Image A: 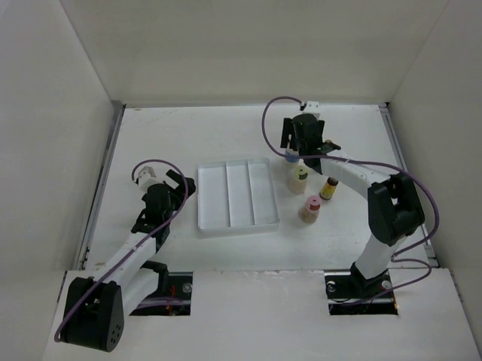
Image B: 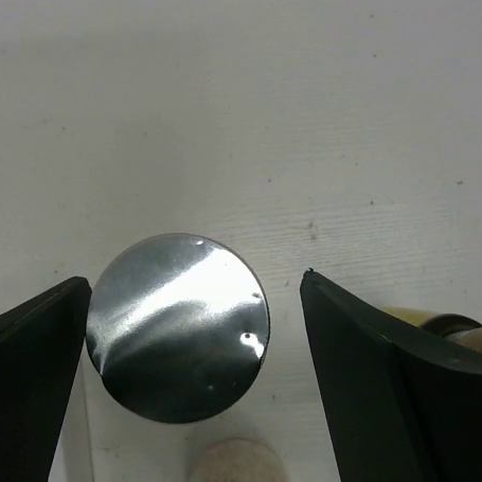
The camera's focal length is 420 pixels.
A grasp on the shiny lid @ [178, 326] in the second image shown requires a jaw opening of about 5.5cm.
